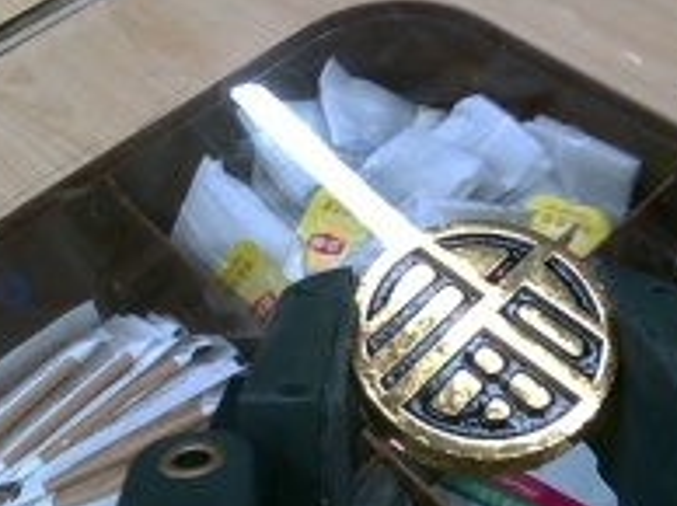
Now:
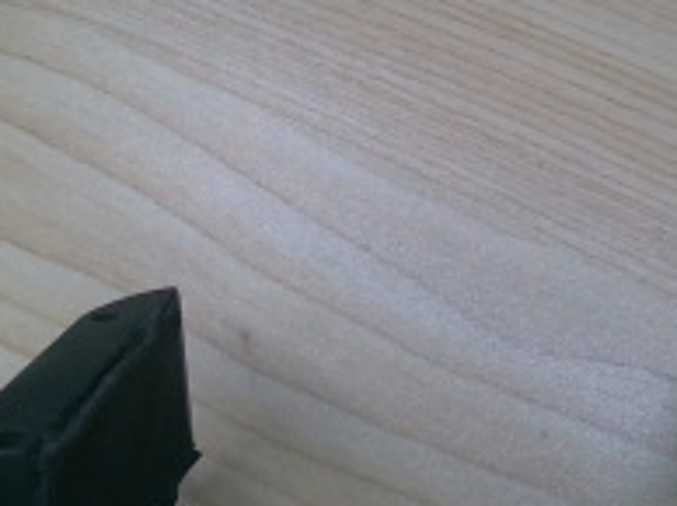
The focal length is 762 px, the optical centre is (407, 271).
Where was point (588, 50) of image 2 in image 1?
out of view
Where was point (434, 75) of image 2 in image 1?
out of view
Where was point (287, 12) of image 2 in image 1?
out of view
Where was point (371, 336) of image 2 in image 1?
out of view
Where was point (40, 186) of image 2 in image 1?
out of view
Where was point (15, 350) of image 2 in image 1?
out of view
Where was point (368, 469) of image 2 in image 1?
out of view
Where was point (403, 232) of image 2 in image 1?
out of view
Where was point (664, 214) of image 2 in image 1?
out of view
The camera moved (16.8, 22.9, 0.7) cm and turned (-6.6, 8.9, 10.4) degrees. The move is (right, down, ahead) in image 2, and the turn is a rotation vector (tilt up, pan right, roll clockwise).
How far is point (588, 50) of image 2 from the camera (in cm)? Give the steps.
Same point in image 1: out of view, so can't triangulate
Estimated depth ≈ 14.2 cm
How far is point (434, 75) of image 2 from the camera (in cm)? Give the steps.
Same point in image 1: out of view, so can't triangulate
Estimated depth ≈ 14.0 cm
